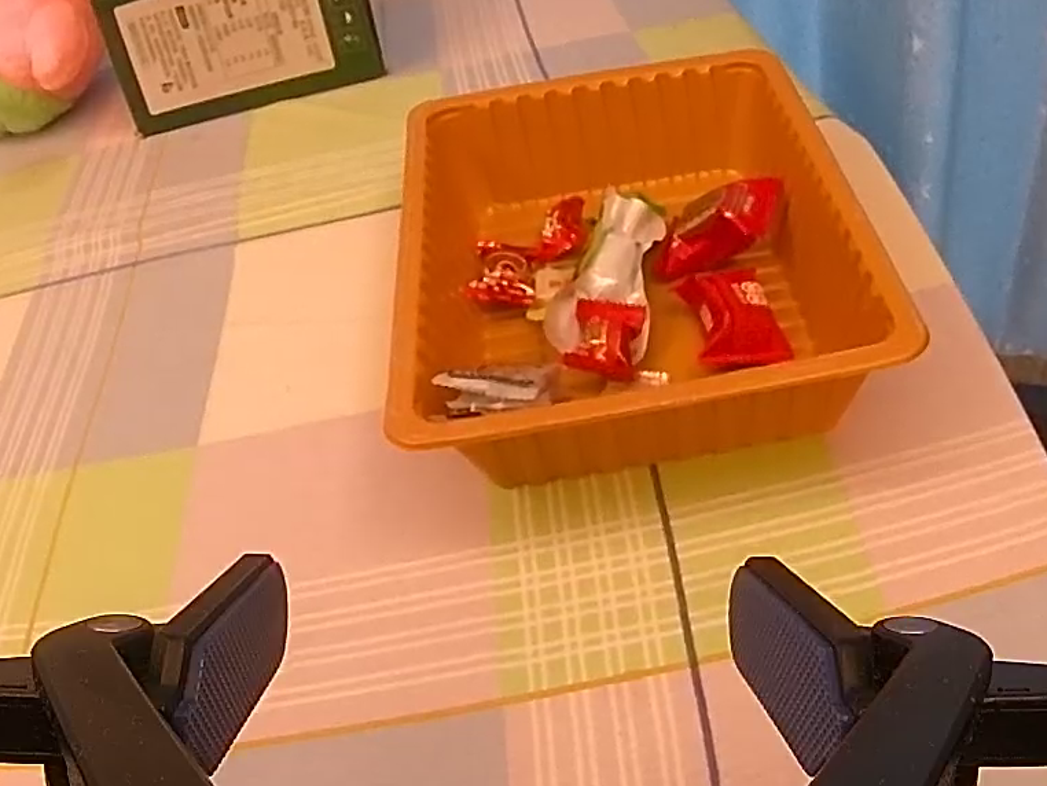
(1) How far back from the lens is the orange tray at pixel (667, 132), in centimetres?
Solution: About 59.8 cm.
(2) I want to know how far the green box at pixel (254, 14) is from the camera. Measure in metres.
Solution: About 0.733 m.
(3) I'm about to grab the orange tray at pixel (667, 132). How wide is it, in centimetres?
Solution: About 21.7 cm.
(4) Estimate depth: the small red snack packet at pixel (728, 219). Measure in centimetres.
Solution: About 50.8 cm.
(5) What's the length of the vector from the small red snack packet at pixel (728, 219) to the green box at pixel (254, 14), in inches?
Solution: About 16.4 in.
